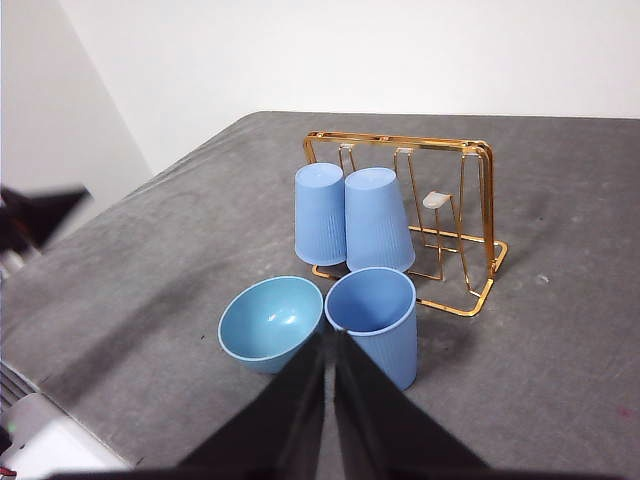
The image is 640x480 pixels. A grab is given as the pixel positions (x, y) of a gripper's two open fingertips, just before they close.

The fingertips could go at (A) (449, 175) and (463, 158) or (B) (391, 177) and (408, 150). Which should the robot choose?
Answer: B

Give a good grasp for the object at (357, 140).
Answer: [[383, 170], [396, 154]]

